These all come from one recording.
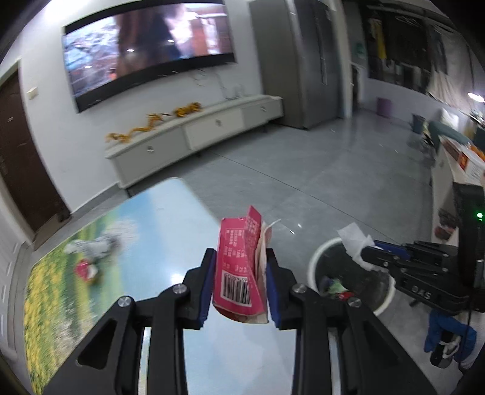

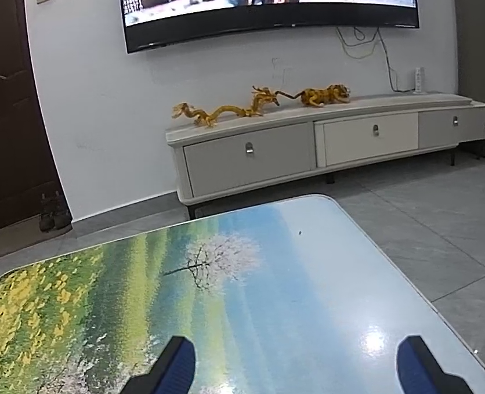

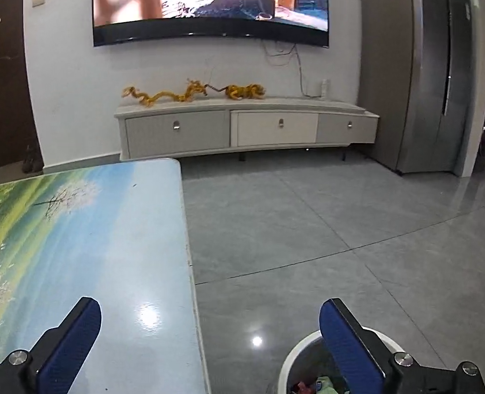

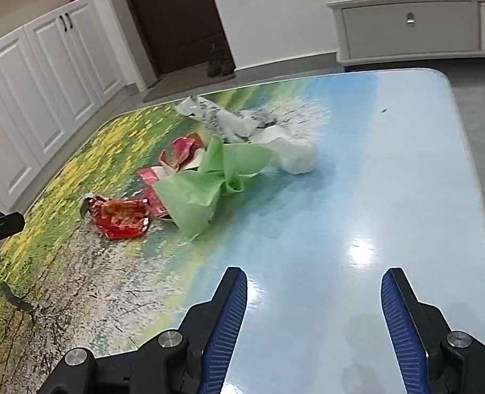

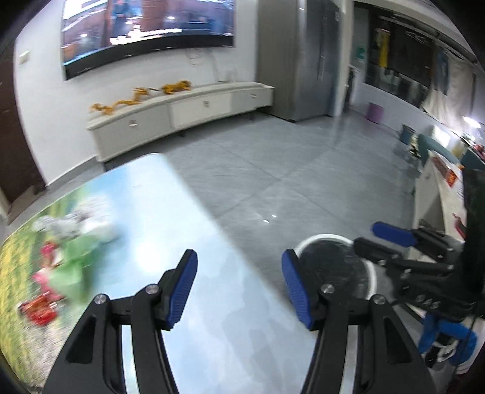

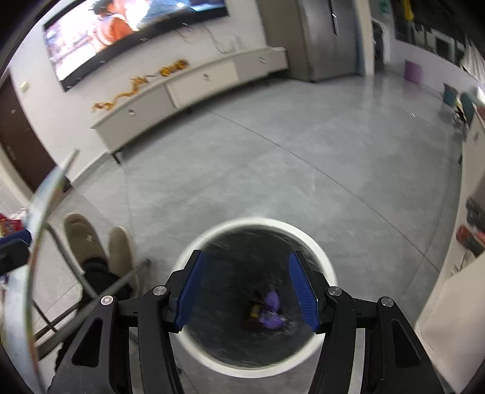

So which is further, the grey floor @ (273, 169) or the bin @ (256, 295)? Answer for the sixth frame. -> The grey floor is more distant.
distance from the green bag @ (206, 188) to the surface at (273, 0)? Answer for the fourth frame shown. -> About 1520 millimetres, straight-line.
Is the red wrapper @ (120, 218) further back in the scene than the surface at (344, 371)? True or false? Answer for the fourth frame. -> True
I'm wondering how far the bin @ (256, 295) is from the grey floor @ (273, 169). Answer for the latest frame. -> They're about 510 millimetres apart.
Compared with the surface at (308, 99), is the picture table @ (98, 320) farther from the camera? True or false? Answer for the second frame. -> False
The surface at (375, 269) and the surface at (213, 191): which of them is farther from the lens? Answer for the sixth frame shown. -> It would be the surface at (213, 191).
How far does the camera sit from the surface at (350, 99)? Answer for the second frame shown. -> The camera is 1774 millimetres from the surface at (350, 99).
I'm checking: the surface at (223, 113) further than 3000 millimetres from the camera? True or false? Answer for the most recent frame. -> False
